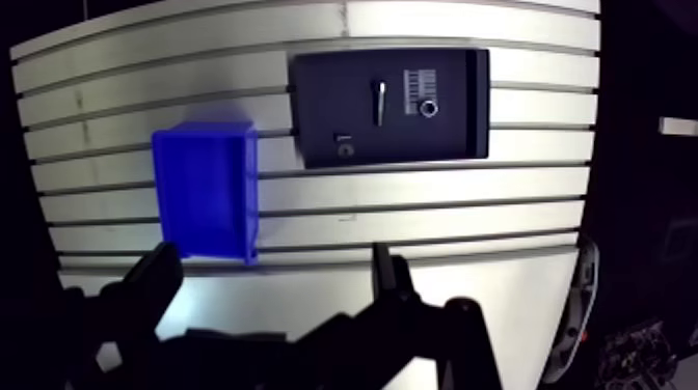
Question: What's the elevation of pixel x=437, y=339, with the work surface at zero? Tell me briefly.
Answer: It's 353 millimeters up.

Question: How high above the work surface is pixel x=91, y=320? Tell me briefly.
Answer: Its height is 353 millimeters.

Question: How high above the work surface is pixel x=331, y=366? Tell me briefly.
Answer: It's 379 millimeters up.

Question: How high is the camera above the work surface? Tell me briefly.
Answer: It's 446 millimeters up.

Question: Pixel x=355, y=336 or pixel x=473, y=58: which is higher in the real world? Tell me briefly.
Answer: Pixel x=355, y=336 is higher.

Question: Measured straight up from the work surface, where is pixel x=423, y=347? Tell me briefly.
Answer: Its height is 352 millimeters.

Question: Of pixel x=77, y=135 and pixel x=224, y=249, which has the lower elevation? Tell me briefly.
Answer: It's pixel x=77, y=135.

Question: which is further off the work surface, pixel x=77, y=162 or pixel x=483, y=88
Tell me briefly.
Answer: It's pixel x=483, y=88.

